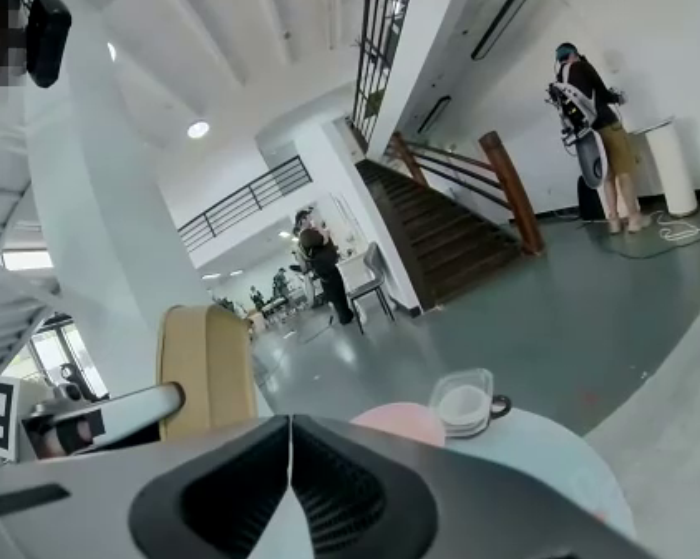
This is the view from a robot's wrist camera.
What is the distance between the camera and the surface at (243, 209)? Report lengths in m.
It's 5.619m away.
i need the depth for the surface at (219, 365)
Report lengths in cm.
Approximately 19.9cm.
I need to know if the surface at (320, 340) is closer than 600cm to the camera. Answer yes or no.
Yes.
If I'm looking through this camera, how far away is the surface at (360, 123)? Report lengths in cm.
The depth is 529.4cm.
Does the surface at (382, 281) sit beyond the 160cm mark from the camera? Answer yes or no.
Yes.
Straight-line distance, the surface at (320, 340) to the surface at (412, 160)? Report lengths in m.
It's about 3.323m.
